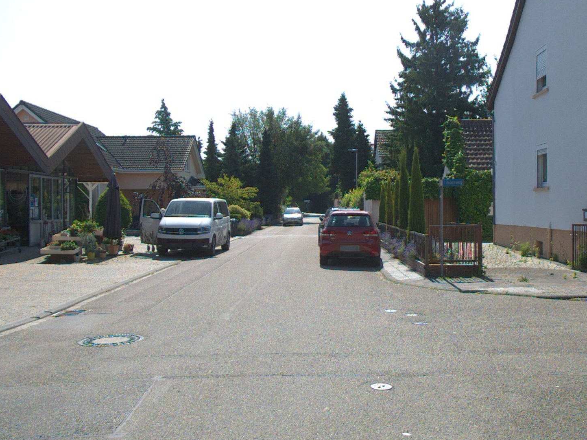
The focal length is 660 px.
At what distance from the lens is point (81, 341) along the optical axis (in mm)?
8396

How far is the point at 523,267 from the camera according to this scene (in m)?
16.3

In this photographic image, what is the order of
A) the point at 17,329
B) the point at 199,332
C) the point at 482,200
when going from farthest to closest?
the point at 482,200, the point at 17,329, the point at 199,332

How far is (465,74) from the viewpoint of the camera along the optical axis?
54015 mm

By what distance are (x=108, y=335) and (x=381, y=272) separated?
9.48 meters

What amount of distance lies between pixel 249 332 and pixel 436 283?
252 inches

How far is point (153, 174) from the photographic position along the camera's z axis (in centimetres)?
4544

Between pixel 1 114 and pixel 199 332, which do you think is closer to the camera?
pixel 199 332

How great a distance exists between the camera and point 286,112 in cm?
6704

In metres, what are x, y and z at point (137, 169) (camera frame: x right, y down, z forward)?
(-10.48, -3.25, 45.05)

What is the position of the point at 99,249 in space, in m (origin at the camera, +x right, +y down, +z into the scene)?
(-6.59, 0.94, 22.87)

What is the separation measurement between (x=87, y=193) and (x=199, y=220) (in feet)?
64.5

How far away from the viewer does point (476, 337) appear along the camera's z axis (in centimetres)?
789

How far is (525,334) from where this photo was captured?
8135 millimetres

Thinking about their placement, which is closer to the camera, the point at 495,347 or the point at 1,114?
the point at 495,347

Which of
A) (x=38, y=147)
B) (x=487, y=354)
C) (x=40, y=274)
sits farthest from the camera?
(x=38, y=147)

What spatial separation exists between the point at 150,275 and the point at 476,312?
963 centimetres

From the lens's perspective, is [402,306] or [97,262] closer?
[402,306]

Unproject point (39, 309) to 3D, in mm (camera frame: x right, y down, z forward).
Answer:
(-4316, 1449, 11496)

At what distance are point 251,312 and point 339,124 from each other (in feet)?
199

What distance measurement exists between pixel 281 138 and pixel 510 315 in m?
56.8

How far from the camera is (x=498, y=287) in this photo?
12952 millimetres

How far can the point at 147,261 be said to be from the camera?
69.0 feet
